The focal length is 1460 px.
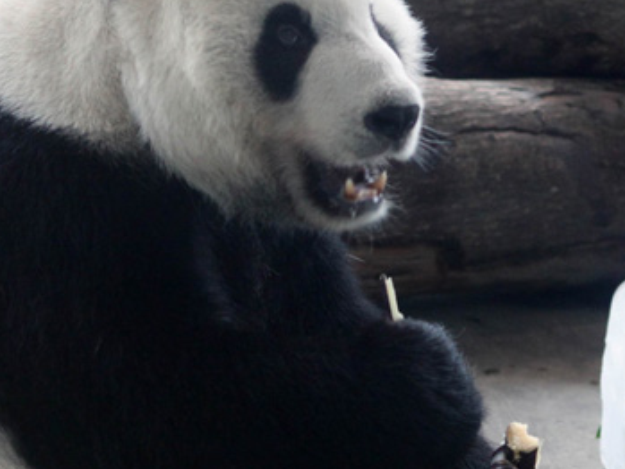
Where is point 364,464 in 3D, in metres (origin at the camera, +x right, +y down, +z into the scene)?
(0.08, 0.35, 2.21)

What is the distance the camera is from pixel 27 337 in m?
2.14

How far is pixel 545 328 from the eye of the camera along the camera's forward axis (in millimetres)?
4551

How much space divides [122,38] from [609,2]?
259cm

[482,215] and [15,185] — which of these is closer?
[15,185]

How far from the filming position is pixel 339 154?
2227mm

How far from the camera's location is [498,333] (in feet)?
14.8

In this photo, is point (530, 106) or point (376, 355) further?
point (530, 106)

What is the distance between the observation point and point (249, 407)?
2.13m

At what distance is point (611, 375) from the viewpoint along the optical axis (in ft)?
10.9

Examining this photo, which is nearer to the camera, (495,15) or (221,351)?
(221,351)

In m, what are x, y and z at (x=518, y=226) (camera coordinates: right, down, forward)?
(0.62, -0.03, 4.36)

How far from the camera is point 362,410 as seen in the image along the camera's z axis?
2196mm

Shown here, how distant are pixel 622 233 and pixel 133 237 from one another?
2655 mm

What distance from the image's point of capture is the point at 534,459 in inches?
93.6

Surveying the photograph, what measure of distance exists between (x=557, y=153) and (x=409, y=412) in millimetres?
2294

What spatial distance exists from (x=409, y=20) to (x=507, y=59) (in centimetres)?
218

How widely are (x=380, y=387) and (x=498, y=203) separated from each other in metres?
2.17

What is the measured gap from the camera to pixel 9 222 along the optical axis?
2155 mm

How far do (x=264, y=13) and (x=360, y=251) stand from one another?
2027 mm

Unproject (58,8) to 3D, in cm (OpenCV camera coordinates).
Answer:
(-38, -35, 234)
